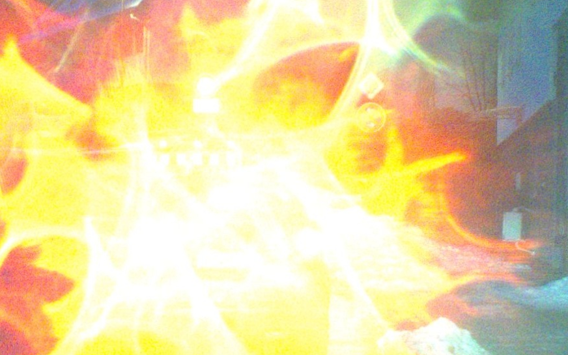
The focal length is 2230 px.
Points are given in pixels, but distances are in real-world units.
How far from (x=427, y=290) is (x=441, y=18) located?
26921 millimetres

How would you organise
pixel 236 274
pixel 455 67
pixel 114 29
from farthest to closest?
1. pixel 114 29
2. pixel 455 67
3. pixel 236 274

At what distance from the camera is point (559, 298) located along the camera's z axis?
25.1 m

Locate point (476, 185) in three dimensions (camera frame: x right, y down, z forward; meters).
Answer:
(3.18, 0.13, 36.92)

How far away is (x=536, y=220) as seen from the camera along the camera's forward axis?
3386 centimetres

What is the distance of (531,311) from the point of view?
23.8 metres

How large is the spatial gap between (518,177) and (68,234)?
2071 centimetres

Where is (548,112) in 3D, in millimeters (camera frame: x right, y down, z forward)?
(4152, -1013, 35102)

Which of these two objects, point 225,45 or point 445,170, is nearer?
point 445,170

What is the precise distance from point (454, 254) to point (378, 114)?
13.0 metres

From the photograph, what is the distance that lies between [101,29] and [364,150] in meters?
12.0

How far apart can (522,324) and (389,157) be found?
2367 centimetres

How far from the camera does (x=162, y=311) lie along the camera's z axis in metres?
17.4

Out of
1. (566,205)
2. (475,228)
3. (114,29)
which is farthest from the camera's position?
(114,29)

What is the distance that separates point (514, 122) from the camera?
43945 mm

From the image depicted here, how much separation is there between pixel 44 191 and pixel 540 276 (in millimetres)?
12715

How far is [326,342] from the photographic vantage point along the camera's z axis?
1744 cm

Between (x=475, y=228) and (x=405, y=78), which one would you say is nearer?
(x=475, y=228)

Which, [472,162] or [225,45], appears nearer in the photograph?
[472,162]

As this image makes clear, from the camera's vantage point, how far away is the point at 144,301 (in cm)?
1739

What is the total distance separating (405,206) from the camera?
4216 cm

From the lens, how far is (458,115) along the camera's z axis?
140ft

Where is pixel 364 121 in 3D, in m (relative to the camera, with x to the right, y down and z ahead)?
(1.61, -1.11, 44.71)
